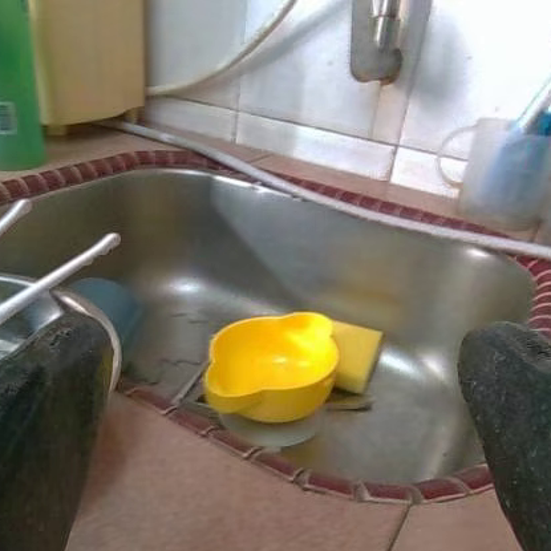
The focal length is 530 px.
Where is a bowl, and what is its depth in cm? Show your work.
Location: (272, 364)
Edge pixels: (209, 367), (336, 367)
Span in the image = 336 - 209 = 127 px
Physical span: about 10.2 cm
Depth = focal length * physical span / span in the image = 530 * 10.2 / 127 = 42.6 cm
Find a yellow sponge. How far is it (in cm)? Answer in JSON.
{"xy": [359, 344], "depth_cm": 51.1}
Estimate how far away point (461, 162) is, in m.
0.51
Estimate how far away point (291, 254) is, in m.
0.54
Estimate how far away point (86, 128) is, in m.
0.61
